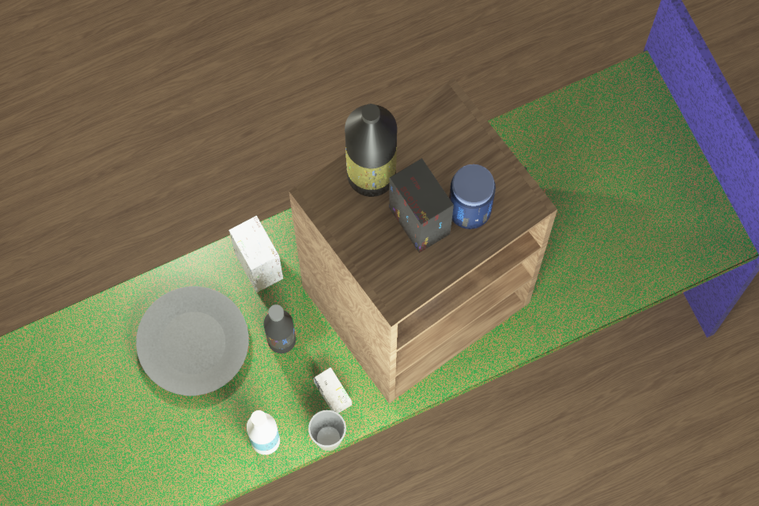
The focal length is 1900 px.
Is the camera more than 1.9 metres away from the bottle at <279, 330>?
Yep.
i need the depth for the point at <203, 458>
Approximately 3.93 metres.
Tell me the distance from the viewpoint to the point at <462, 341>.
Approximately 3.98 metres.
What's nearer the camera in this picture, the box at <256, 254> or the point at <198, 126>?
The box at <256, 254>.
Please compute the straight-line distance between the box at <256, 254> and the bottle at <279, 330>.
Approximately 0.16 metres.
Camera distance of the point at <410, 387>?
Approximately 3.97 metres.
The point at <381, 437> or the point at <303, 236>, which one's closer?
The point at <303, 236>.
